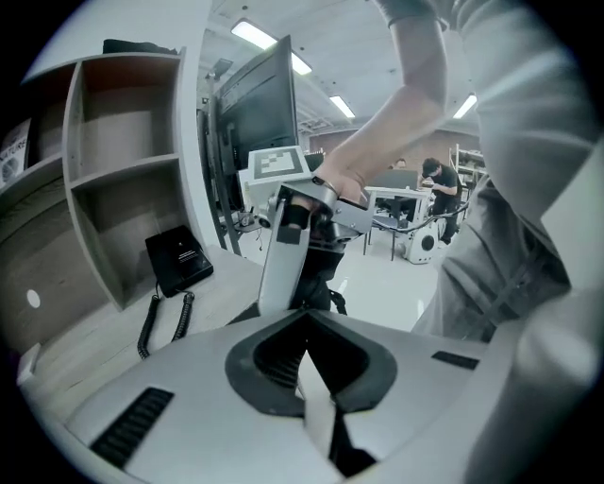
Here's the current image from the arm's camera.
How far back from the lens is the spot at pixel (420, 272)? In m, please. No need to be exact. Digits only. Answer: 1.30
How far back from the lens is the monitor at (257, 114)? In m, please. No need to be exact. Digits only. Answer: 0.59
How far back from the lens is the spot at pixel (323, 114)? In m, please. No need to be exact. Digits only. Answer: 3.32
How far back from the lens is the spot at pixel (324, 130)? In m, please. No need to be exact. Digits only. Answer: 4.21
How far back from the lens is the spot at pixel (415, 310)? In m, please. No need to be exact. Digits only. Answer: 0.91
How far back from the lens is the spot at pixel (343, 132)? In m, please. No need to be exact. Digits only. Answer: 4.07
